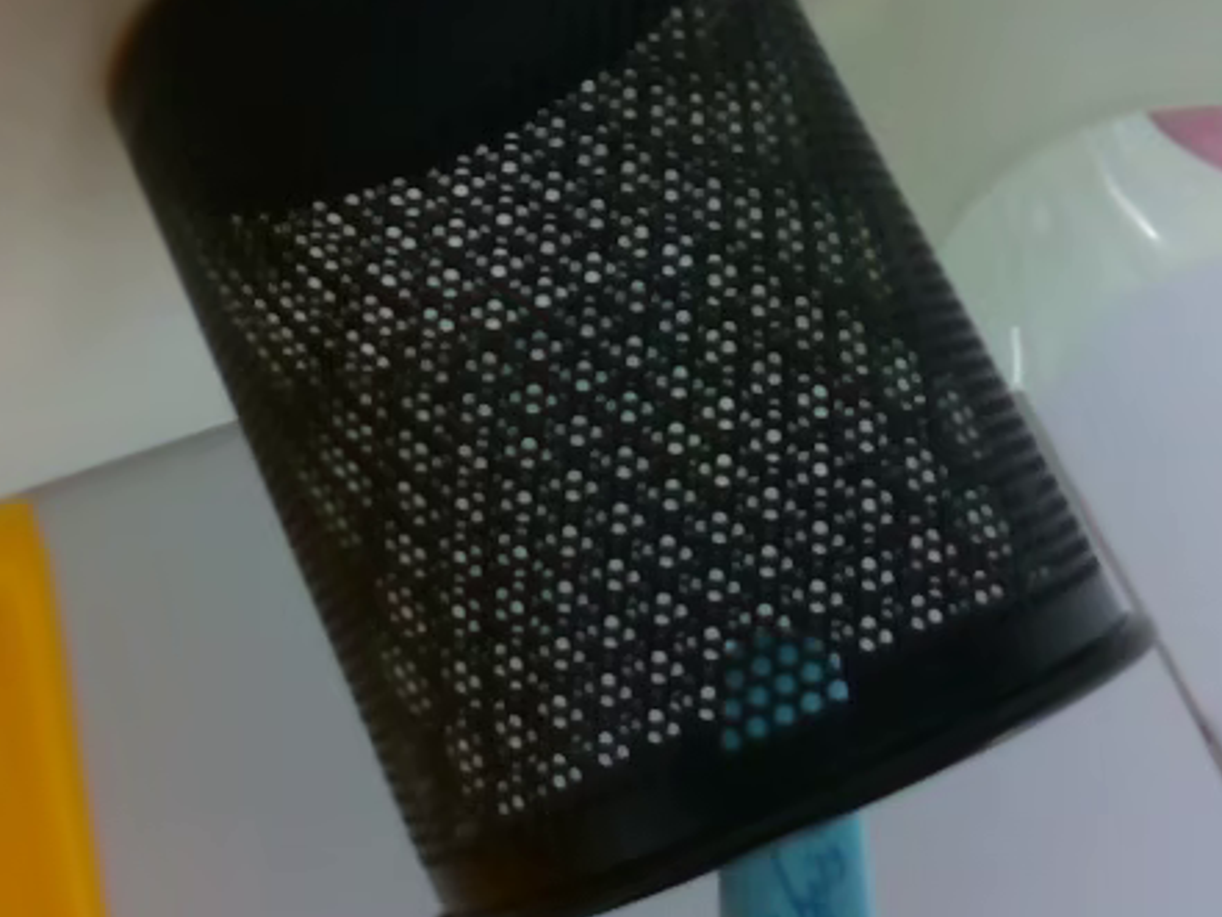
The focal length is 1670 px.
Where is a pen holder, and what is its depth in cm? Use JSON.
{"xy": [622, 358], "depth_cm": 15.9}
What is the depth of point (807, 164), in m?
0.171
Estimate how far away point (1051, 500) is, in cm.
16.8
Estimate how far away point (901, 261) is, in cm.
17.2
